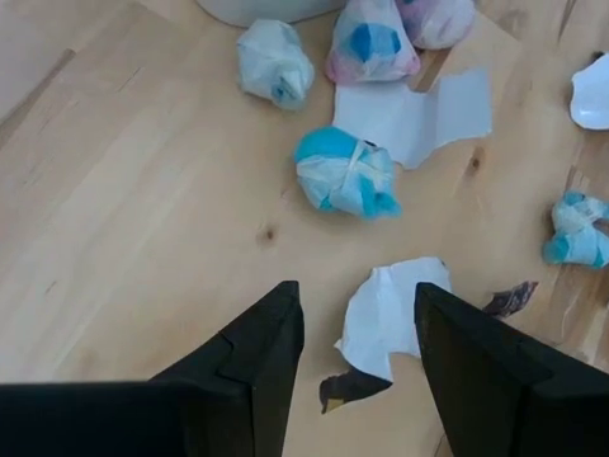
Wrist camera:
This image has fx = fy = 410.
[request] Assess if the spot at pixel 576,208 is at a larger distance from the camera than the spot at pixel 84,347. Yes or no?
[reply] yes
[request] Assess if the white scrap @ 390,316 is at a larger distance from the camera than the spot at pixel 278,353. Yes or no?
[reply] yes
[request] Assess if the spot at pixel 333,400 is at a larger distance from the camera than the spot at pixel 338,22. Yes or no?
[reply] no
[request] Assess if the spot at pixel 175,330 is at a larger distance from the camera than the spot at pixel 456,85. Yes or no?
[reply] no
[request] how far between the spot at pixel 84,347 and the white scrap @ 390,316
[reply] approximately 15.2 cm
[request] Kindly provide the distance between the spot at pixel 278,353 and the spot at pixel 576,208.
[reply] approximately 24.6 cm
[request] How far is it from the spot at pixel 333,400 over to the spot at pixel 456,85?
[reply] approximately 19.2 cm
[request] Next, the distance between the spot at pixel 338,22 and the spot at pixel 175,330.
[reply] approximately 19.6 cm
